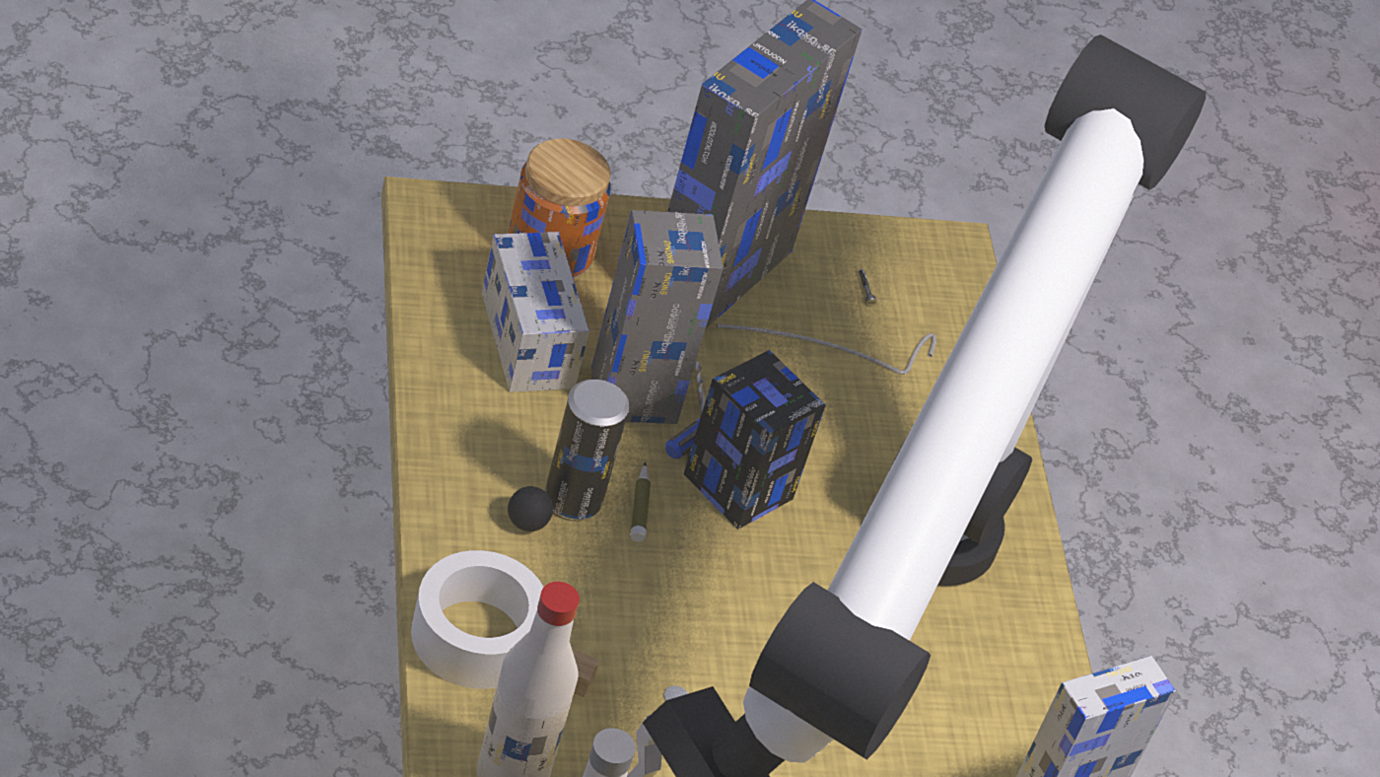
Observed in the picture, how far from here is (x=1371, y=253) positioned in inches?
159.52

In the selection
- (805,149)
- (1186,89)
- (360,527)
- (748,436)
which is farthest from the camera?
(360,527)

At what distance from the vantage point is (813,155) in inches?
108.76

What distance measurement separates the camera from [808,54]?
263.2cm

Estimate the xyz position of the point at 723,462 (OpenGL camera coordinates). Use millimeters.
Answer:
(29, -66, -2597)

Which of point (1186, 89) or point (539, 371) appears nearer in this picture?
point (1186, 89)

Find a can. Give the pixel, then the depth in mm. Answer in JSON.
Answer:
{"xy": [586, 449], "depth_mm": 2518}

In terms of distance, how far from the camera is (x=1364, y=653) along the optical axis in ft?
11.63

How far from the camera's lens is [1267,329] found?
12.805 feet

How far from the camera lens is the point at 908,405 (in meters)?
2.77

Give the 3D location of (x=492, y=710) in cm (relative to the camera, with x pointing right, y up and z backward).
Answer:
(-15.7, -25.5, -232.7)

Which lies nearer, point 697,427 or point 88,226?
point 697,427

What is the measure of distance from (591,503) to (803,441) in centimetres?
19.5

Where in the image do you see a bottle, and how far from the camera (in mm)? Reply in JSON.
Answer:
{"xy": [533, 692], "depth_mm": 2272}

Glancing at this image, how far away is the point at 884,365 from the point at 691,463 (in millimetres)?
259

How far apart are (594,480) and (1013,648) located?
400mm

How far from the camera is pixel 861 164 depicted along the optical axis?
13.010 ft

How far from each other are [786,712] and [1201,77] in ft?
7.71

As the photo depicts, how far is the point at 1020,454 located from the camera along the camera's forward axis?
257.3 cm
